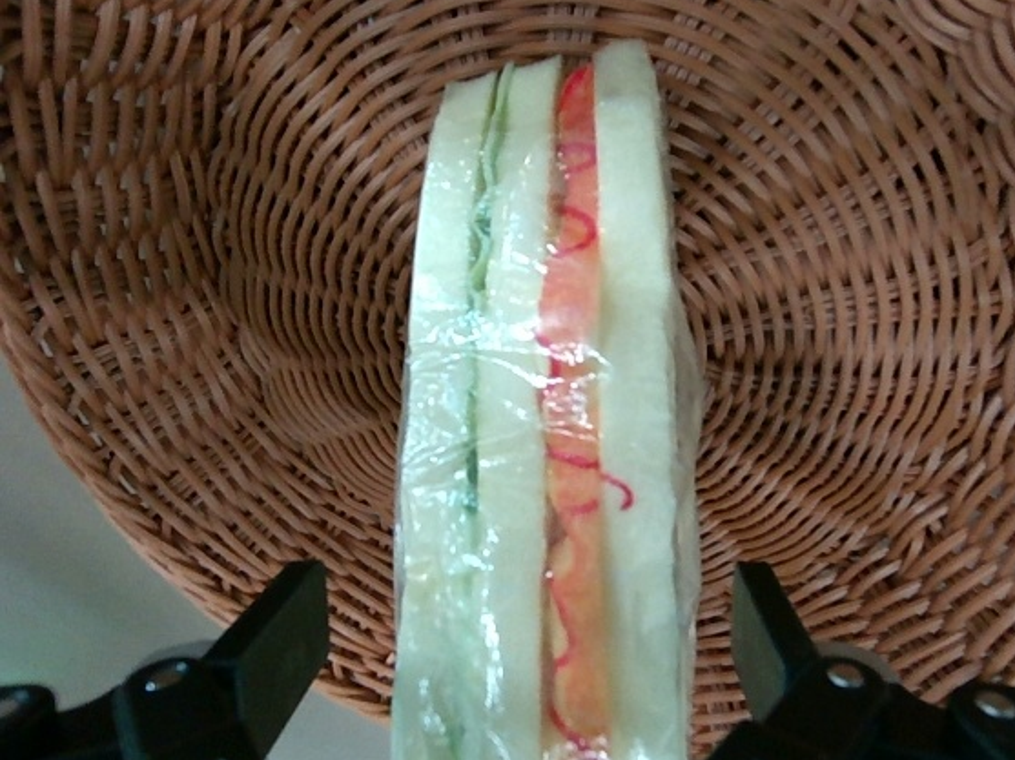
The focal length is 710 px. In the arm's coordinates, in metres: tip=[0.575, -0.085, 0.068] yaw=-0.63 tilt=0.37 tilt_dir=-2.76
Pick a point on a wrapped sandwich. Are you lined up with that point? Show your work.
Wrapped sandwich: at (547, 445)
Spot straight below the gripper: (584, 433)
Error right in the image: about 0.010 m, ignoring height (the point only appears left of the landing spot because of the viewpoint)
Error up in the image: about 0.049 m
Image right, in the arm's axes = (cos(yaw), sin(yaw)) = (cos(-0.63), sin(-0.63)) = (0.808, -0.589)
Image up, in the arm's axes = (-sin(yaw), cos(yaw)) = (0.589, 0.808)
Move = error right * image right + error up * image up = 0.010 * (0.808, -0.589) + 0.049 * (0.589, 0.808) = (0.037, 0.034) m
New position = tip + move = (0.575, -0.085) + (0.037, 0.034) = (0.612, -0.051) m
Distance to move = sqrt(0.037^2 + 0.034^2) = 0.050 m
Lined up (within 0.02 m)? 0.050 >= 0.02, so no
